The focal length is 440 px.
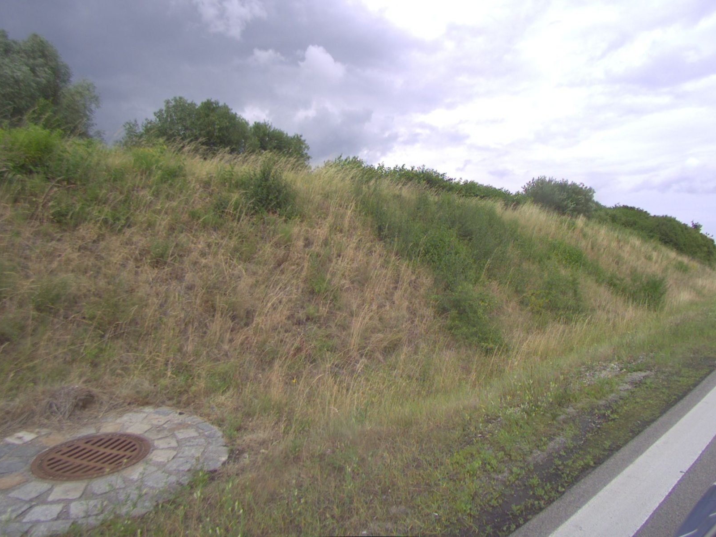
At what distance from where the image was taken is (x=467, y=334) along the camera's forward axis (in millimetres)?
8748

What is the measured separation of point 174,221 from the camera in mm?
8003

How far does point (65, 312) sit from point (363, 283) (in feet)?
16.6

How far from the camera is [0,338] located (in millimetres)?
4785

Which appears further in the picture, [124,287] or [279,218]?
[279,218]

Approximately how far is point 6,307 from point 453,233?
9.77 metres

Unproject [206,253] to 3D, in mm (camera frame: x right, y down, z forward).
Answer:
(-2591, -251, 7681)

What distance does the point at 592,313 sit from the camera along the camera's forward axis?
13122mm

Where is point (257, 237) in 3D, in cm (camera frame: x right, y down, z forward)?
(-196, -59, 878)

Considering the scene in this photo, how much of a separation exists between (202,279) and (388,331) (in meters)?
3.27

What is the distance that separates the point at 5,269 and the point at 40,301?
72cm

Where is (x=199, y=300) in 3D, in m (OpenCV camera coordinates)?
(-2.32, 0.44, 6.60)

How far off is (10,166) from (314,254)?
16.6ft

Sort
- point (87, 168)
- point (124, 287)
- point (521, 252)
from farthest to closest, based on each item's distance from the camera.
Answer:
point (521, 252)
point (87, 168)
point (124, 287)

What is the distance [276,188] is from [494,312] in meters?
5.78

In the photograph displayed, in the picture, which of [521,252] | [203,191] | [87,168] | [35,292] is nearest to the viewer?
[35,292]

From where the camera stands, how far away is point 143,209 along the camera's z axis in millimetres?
7917

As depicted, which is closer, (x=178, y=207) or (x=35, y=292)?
(x=35, y=292)

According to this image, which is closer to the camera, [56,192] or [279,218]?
[56,192]

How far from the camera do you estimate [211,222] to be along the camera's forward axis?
27.6 feet

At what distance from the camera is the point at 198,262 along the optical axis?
745 cm

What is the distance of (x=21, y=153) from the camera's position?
24.8ft

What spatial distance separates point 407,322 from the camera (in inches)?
333
